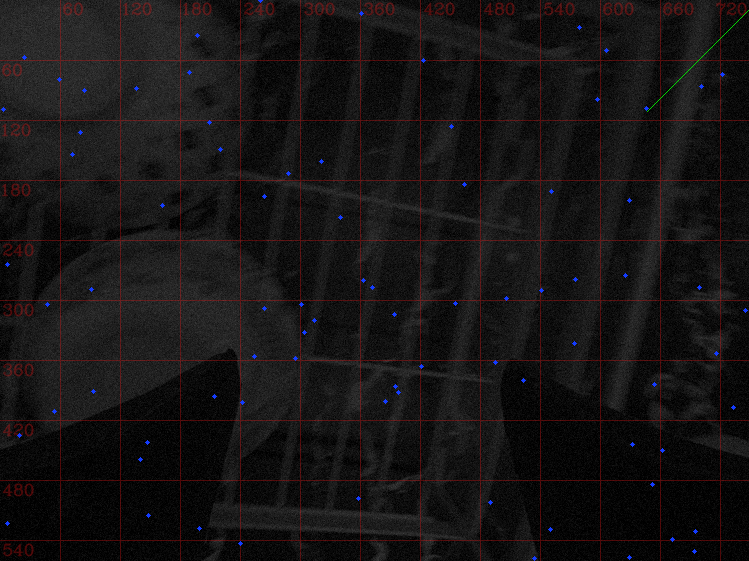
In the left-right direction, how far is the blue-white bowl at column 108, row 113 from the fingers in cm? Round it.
9 centimeters to the left

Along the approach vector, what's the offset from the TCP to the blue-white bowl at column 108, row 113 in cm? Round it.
8 centimeters

